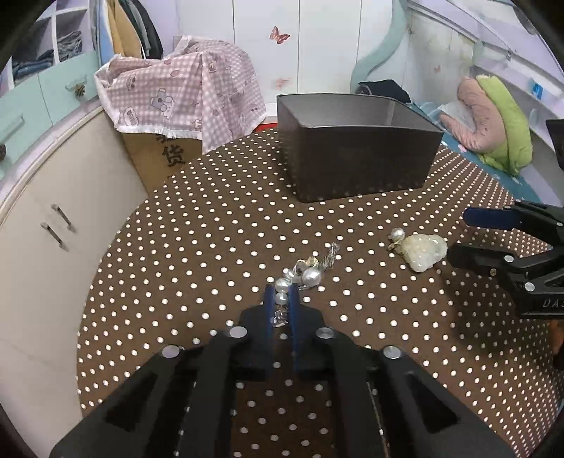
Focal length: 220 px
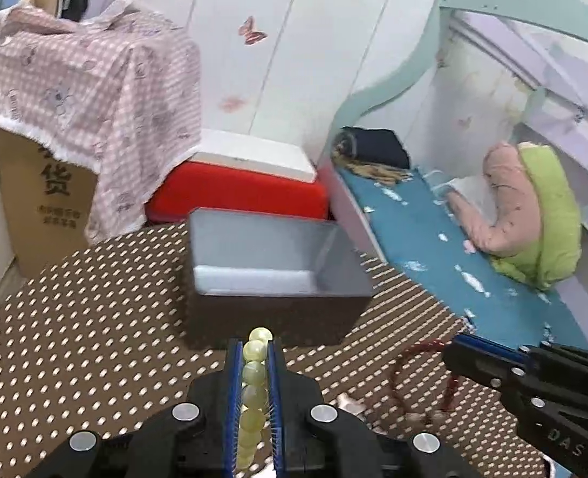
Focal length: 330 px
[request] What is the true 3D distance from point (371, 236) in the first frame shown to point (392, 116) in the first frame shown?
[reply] 17.0 cm
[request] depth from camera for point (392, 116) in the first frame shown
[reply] 21.4 cm
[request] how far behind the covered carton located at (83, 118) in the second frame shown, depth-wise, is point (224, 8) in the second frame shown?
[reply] 53.7 cm
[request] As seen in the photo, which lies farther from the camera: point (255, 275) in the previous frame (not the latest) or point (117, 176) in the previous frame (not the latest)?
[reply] point (117, 176) in the previous frame (not the latest)
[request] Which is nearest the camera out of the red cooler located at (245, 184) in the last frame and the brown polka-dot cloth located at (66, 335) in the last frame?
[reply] the brown polka-dot cloth
